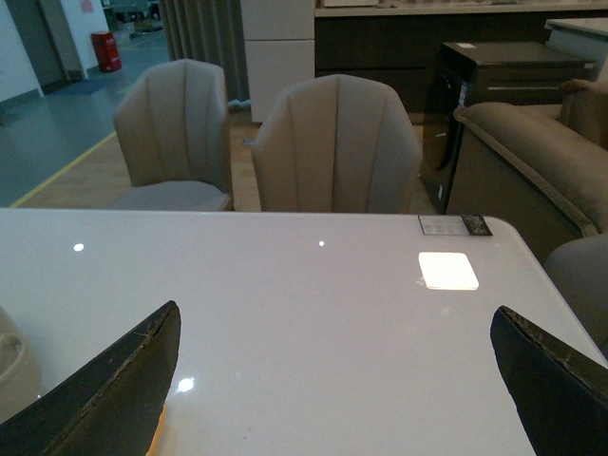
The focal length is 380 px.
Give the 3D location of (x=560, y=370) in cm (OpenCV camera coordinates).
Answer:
(5.2, 2.8, 7.6)

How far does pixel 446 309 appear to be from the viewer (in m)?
0.60

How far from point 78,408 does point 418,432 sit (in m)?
0.46

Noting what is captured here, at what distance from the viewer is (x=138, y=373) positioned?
7.8cm

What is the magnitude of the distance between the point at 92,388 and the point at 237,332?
511 millimetres

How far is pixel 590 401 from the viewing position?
69 mm

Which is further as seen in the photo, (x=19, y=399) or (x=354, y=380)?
(x=354, y=380)

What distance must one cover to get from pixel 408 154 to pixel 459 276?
405 millimetres

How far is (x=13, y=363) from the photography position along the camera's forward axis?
368 mm

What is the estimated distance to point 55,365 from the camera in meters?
0.51

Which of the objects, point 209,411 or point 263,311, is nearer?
point 209,411

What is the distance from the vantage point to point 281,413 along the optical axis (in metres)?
0.45

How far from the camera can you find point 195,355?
0.53 m

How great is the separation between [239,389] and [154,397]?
42.9 cm

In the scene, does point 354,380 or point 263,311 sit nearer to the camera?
point 354,380

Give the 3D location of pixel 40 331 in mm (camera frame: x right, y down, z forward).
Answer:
(-396, 148, 562)

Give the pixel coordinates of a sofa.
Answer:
(518, 142)

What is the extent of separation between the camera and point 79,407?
0.06m
